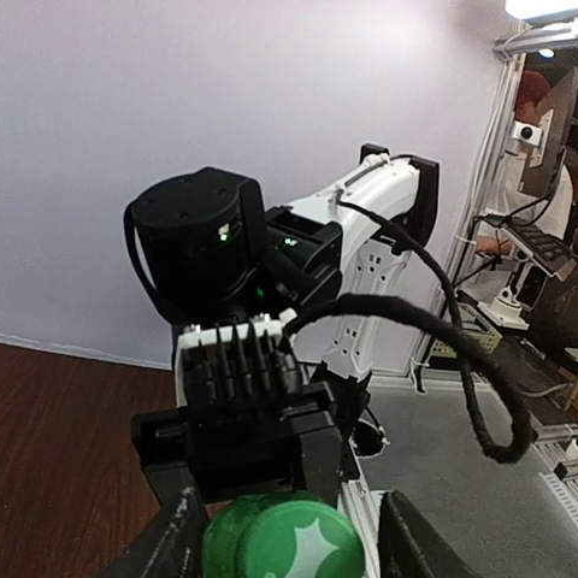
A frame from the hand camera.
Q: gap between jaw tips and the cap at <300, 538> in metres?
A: About 0.013 meters.
